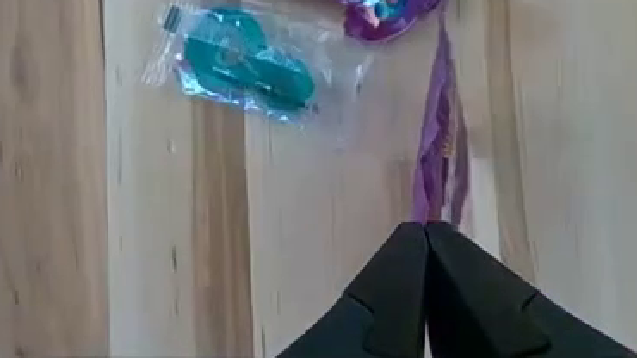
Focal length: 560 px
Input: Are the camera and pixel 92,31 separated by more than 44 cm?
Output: nope
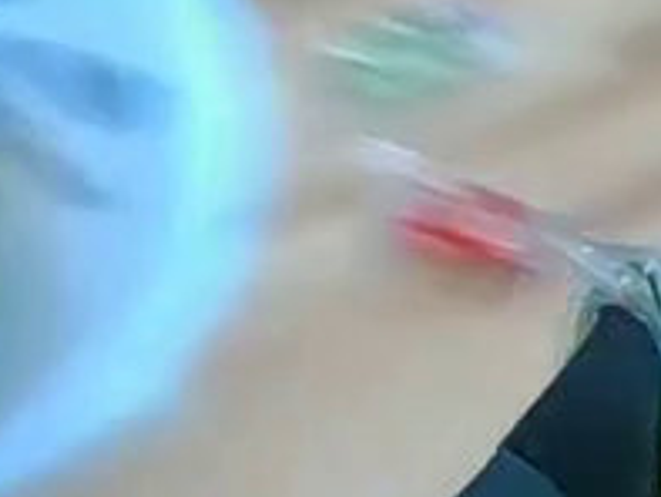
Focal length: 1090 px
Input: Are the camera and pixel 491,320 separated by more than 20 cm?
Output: yep
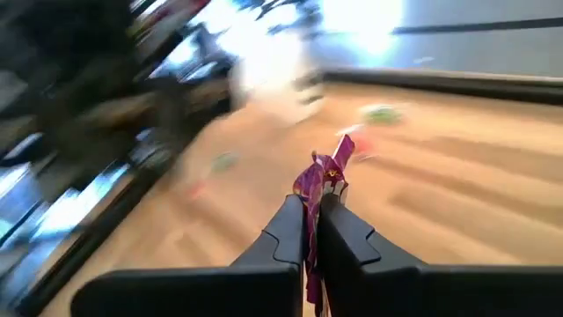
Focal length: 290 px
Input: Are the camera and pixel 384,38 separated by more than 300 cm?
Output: nope
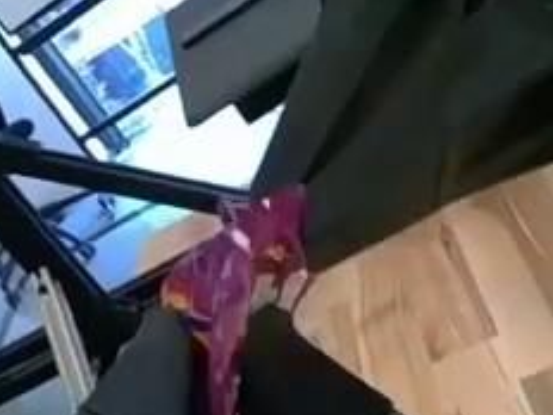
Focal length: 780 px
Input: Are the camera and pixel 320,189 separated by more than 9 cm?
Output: yep
